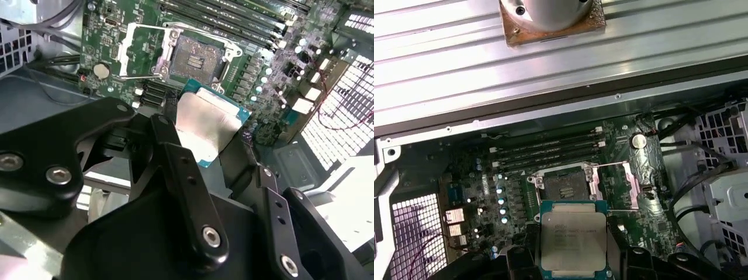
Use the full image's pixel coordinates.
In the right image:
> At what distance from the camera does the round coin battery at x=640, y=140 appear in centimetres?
32.6 cm.
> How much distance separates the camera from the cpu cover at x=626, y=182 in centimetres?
32.6 cm.
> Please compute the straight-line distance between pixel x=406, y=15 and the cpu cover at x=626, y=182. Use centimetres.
42.6 cm.
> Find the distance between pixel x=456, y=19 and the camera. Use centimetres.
36.7 cm.
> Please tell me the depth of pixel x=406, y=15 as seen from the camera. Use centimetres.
36.6 cm.
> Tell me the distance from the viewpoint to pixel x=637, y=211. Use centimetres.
32.3 cm.
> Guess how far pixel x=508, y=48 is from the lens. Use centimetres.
36.3 cm.
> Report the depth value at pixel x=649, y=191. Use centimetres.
32.3 cm.
